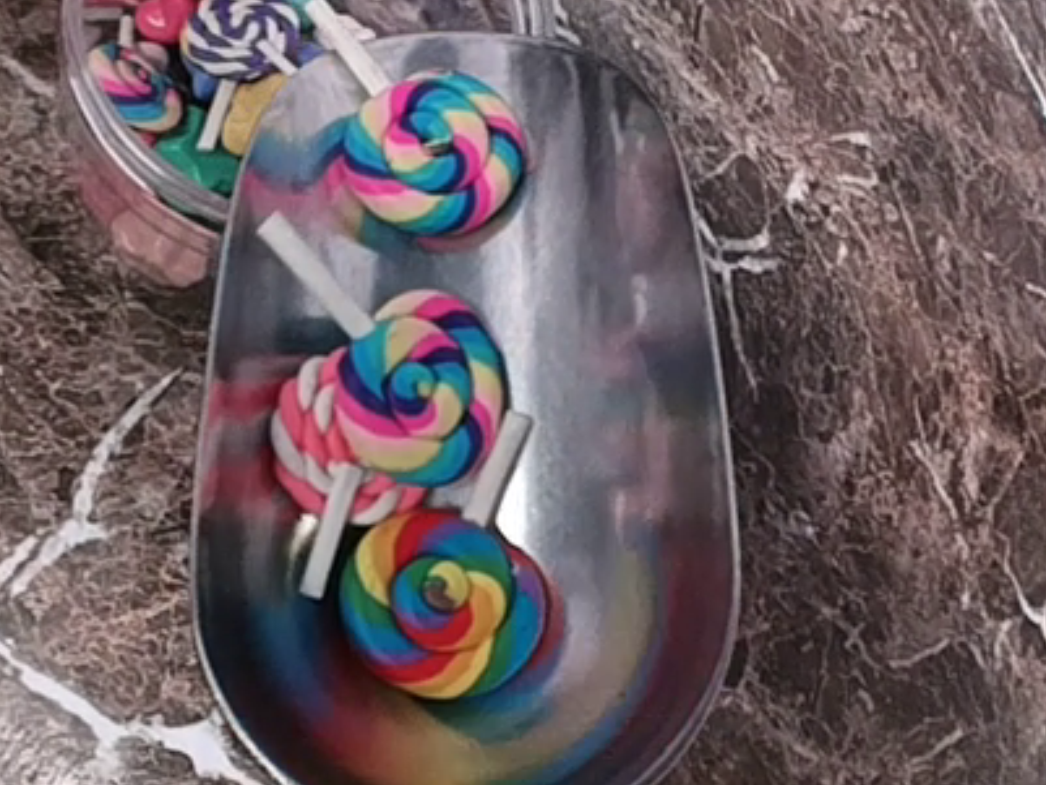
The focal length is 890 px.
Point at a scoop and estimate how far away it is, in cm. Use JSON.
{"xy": [588, 282], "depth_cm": 11.0}
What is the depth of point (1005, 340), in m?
0.350
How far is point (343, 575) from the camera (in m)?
0.101
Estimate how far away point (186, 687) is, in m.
0.224
